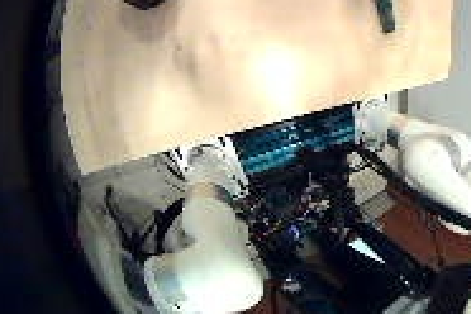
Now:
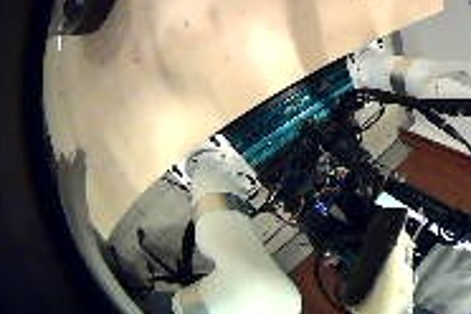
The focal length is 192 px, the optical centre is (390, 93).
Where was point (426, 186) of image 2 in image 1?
[403, 242]
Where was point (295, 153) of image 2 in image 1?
[286, 175]
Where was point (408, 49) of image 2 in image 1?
[411, 106]
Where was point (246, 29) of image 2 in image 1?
[278, 57]
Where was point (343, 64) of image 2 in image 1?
[349, 109]
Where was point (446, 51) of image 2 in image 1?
[447, 114]
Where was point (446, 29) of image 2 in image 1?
[450, 92]
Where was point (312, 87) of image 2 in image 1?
[318, 122]
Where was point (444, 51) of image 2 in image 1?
[445, 113]
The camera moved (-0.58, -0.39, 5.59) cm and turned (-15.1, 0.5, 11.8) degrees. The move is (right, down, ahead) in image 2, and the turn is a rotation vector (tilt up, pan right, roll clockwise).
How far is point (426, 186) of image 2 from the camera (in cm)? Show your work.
Same point in image 1: (403, 242)
Lens distortion: too large to triangulate
Estimated depth ≈ 147.5 cm
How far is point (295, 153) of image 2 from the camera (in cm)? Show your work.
Same point in image 1: (286, 175)
Lens distortion: too large to triangulate
Estimated depth ≈ 43.5 cm
